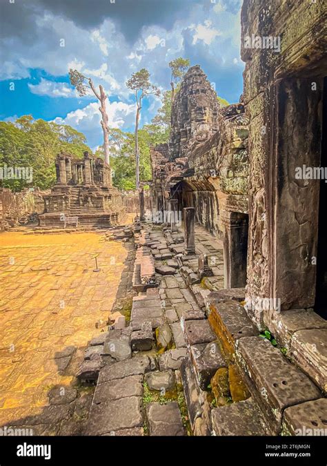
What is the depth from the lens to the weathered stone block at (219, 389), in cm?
193.2
